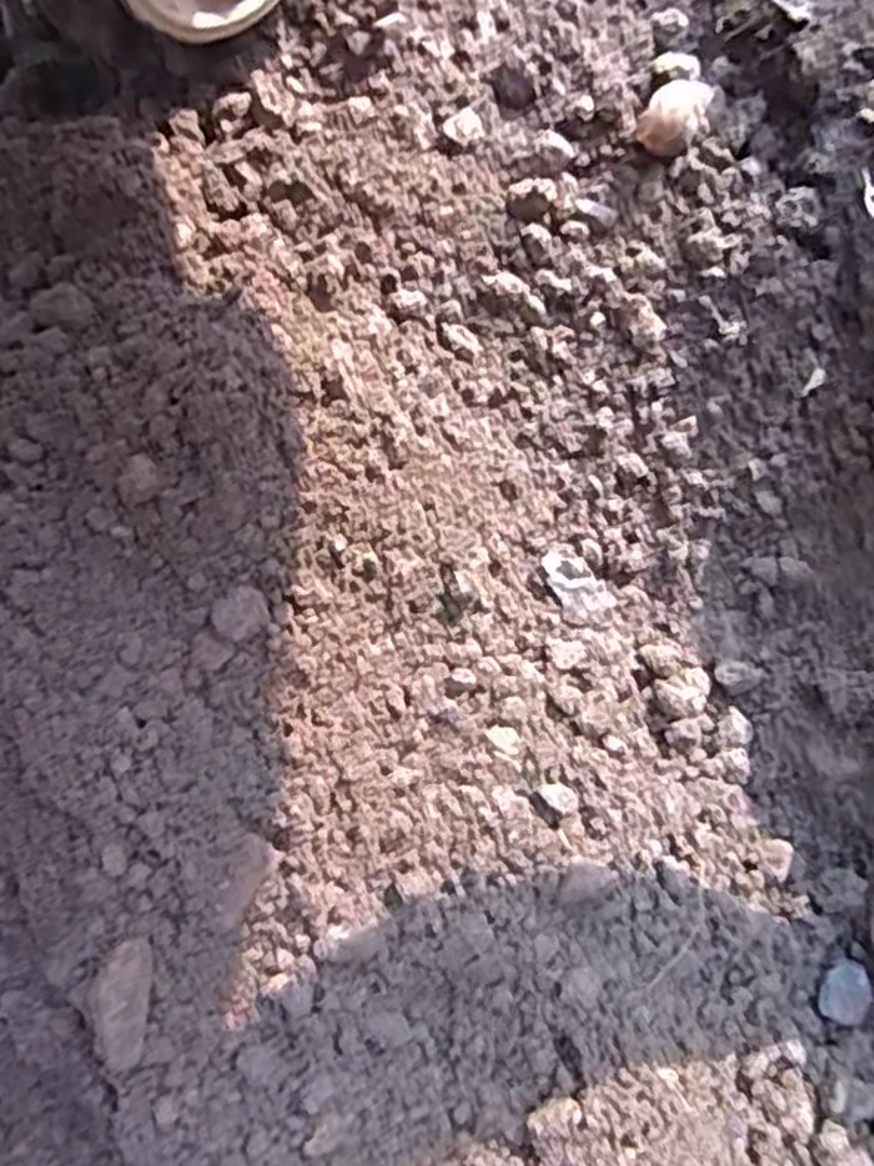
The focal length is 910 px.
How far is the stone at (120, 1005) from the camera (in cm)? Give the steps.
Edges: (133, 937), (116, 1075)
Physical size ≈ 4.8 cm
Size in pixels = √((133 − 116)² + (1075 − 937)²) = 139 px
Distance from the camera = focal length × physical size ÷ size in pixels = 910 × 4.8 ÷ 139 = 31.4 cm
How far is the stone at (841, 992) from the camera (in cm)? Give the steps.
Edges: (845, 957), (845, 1027)
Physical size ≈ 3.1 cm
Size in pixels = 1027 − 957 = 70 px
Distance from the camera = focal length × physical size ÷ size in pixels = 910 × 3.1 ÷ 70 = 40.3 cm
